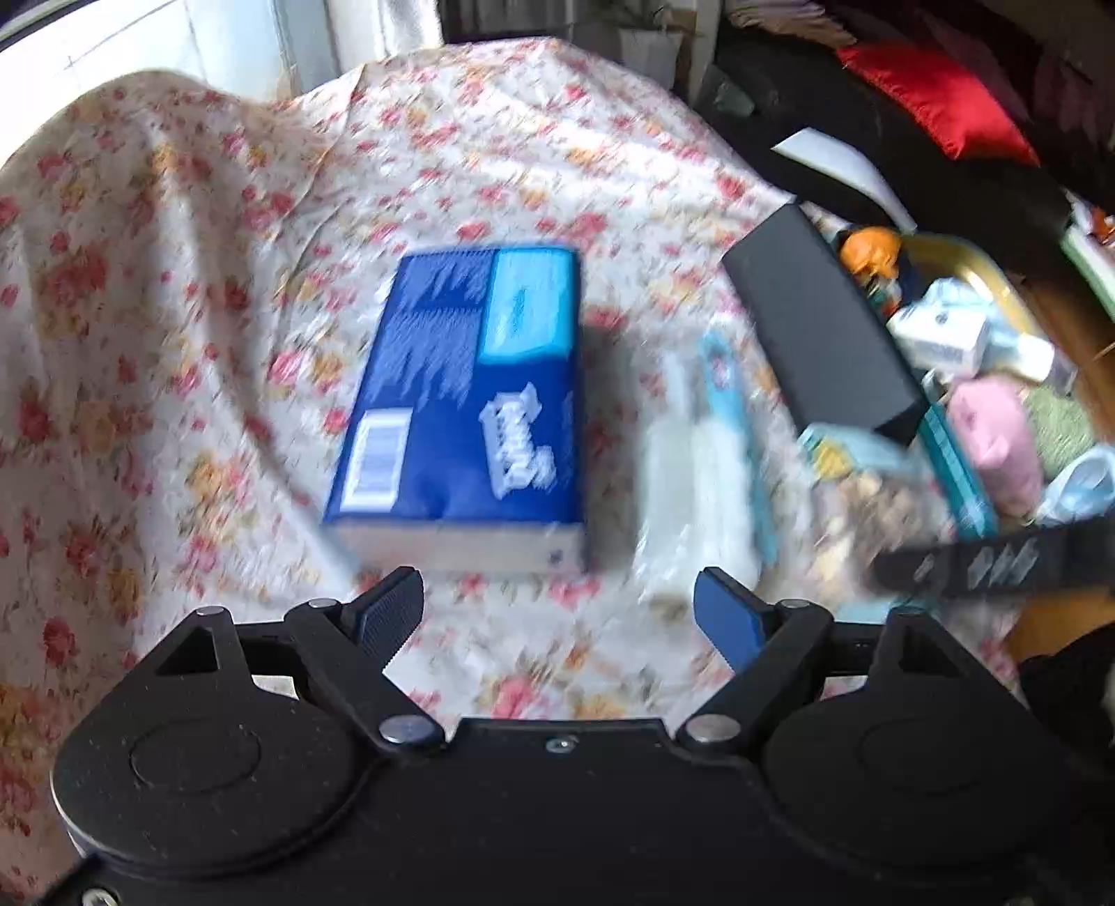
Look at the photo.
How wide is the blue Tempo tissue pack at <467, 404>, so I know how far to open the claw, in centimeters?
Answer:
roughly 8.9 cm
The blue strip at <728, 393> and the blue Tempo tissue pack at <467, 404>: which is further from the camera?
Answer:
It would be the blue strip.
